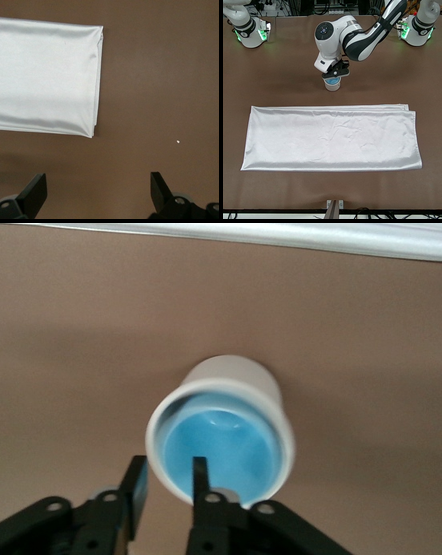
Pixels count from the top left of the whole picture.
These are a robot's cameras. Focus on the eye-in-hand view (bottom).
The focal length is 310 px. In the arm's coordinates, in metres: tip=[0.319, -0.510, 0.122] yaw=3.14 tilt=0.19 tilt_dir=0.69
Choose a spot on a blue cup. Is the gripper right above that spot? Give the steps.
Blue cup: pixel (226, 443)
Going straight down, the gripper lands at: (182, 444)
Error right in the image ≈ 0.028 m
Error up in the image ≈ -0.003 m
Image right, in the arm's axes = (cos(yaw), sin(yaw)) = (cos(3.14), sin(3.14)) = (-1.000, 0.002)
Image up, in the arm's axes = (-sin(yaw), cos(yaw)) = (-0.002, -1.000)
Move = error right × image right + error up × image up = 0.028 × (-1.000, 0.002) + (-0.003) × (-0.002, -1.000) = (-0.028, 0.003) m
Target = tip + move = (0.319, -0.510) + (-0.028, 0.003) = (0.291, -0.507) m
Length of the move = √((-0.028)² + 0.003²) = 0.028 m
Lined up (within 0.02 m)? 0.028 ≥ 0.02, so no
